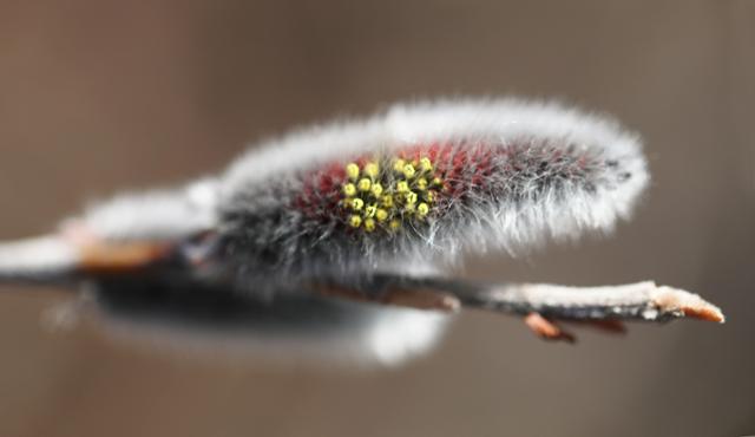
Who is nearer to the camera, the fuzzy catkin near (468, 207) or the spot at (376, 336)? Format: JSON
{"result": "fuzzy catkin near (468, 207)"}
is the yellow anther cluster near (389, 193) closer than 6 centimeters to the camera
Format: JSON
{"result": false}
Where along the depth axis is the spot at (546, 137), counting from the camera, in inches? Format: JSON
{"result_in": 2.9}
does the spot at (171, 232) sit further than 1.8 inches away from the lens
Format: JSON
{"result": true}
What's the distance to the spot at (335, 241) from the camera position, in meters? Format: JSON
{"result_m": 0.076}
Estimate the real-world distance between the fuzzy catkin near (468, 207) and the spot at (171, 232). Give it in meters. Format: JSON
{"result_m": 0.033}
